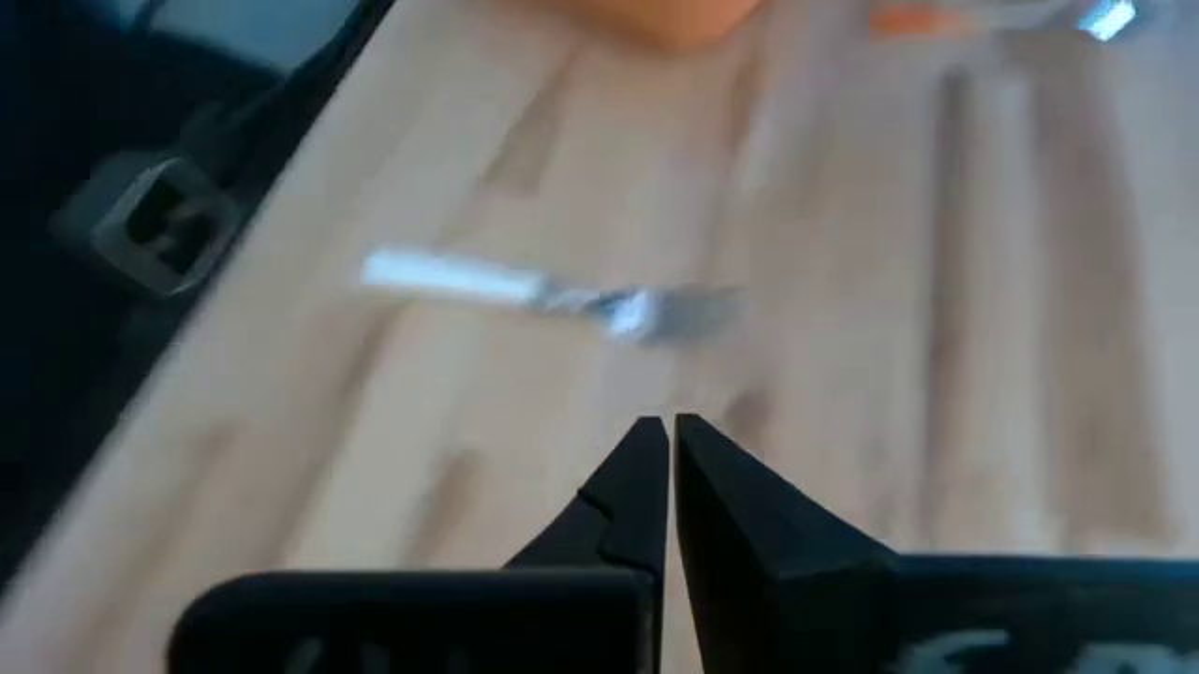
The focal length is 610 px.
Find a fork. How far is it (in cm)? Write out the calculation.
Location: (546, 294)
Opposite edges: (360, 273), (726, 321)
Size in pixels = √((726 − 360)² + (321 − 273)²) = 369 px
Real size ≈ 16.7 cm
Depth = focal length × real size / size in pixels = 610 × 16.7 / 369 = 27.6 cm
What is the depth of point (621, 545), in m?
0.062
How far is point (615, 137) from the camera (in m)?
0.310
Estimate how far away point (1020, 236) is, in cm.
27.0
